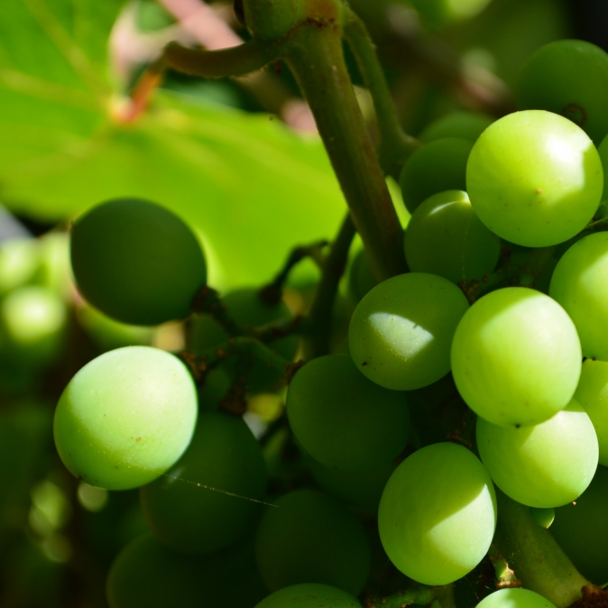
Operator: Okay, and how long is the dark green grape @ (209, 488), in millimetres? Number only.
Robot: 16
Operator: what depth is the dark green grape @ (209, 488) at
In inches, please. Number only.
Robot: 5.0
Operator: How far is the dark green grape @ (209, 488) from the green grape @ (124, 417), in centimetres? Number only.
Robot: 1.4
